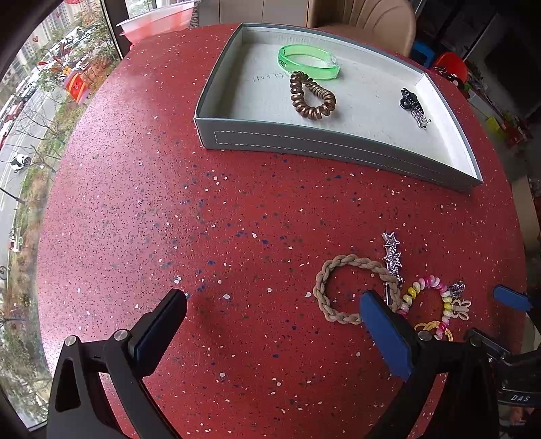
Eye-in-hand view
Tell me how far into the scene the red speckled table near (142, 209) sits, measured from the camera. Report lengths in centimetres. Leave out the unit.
13.3
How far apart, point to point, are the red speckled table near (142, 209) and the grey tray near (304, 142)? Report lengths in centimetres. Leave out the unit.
12.9
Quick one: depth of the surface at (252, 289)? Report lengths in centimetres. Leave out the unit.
12.8
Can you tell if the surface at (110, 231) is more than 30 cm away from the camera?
No.
